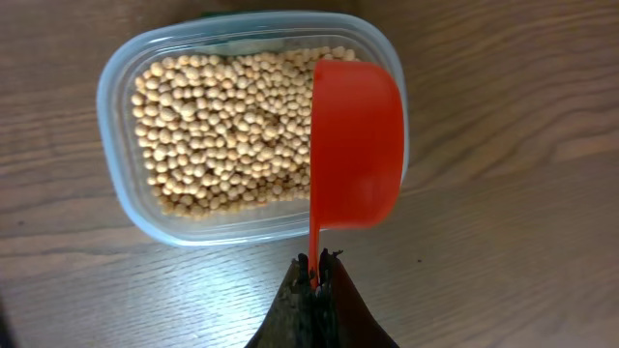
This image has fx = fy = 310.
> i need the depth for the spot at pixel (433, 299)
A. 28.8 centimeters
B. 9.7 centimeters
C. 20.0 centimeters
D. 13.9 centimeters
A
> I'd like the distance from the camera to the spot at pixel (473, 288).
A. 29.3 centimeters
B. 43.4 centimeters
A
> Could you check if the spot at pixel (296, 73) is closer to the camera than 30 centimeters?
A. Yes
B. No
A
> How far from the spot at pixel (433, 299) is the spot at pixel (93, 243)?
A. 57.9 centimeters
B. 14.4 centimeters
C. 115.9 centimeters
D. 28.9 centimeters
D
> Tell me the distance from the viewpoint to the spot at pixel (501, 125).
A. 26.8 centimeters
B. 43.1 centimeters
A
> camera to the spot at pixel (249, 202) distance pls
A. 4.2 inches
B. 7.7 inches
B
